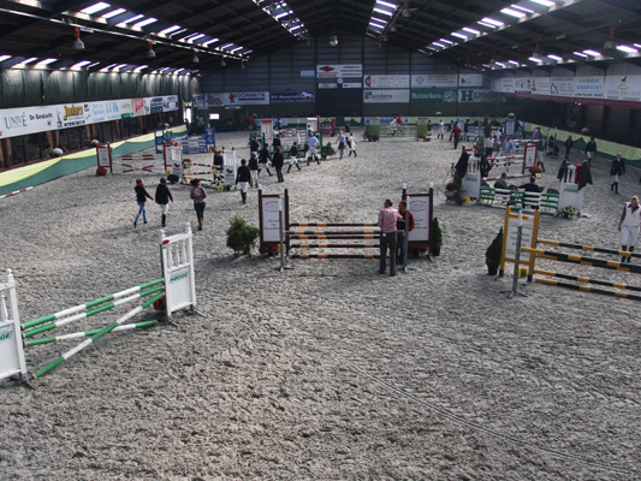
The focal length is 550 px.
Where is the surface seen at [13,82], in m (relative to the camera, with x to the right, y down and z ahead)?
(-13.77, -7.10, 24.18)

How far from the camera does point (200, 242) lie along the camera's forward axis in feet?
50.3

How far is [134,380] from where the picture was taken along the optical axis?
315 inches

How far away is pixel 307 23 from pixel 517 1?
24.7 metres

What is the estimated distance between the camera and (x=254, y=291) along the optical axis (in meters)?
11.6

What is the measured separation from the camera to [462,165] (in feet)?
70.3

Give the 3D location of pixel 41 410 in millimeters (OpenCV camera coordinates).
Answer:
(-3731, 2275, 7212)

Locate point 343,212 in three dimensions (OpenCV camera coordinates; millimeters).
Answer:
(763, -951, 18490)

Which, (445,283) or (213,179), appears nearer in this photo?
(445,283)

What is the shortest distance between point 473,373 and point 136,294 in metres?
5.75

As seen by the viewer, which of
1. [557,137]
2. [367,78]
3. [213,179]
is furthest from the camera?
[367,78]

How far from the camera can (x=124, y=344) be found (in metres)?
9.23

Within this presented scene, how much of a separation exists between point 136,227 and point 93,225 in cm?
155

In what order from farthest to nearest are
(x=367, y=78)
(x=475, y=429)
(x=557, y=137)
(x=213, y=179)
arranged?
(x=367, y=78) → (x=557, y=137) → (x=213, y=179) → (x=475, y=429)

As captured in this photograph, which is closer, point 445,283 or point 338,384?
point 338,384

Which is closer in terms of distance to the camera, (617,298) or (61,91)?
(617,298)

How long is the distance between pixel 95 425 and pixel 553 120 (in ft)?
159

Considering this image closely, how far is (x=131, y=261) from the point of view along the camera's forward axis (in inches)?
531

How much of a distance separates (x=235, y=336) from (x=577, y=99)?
101 feet

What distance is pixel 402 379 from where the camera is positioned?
8042mm

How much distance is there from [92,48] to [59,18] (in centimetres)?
939

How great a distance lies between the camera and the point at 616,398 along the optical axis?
7524 mm

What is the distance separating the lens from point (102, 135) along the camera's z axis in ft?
114
